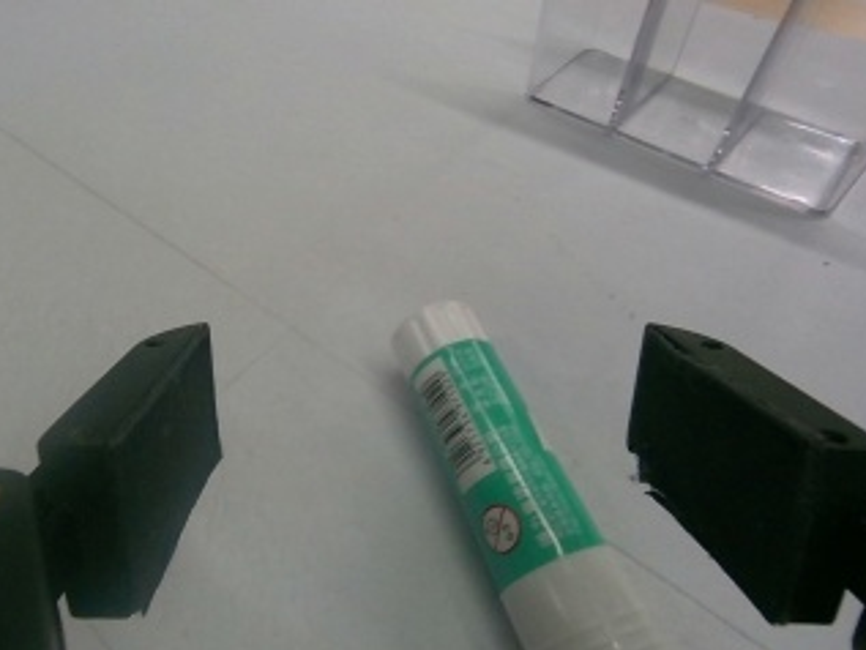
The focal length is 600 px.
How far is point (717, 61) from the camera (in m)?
0.212
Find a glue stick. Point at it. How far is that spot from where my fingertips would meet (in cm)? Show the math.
Where the fingertips would meet: at (417, 361), depth ~ 11.2 cm
Glue stick: at (553, 566), depth ~ 12.0 cm
Ahead = object depth - fingertip depth = 12.0 - 11.2 = 0.8 cm
Right of the fingertips ~ 2.8 cm
Down from the fingertips ~ 4.2 cm
Total distance = sqrt(ahead**2 + right**2 + down**2) = sqrt(0.8**2 + 2.8**2 + 4.2**2) = 5.1 cm
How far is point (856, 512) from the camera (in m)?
0.065
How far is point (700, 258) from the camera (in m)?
0.203
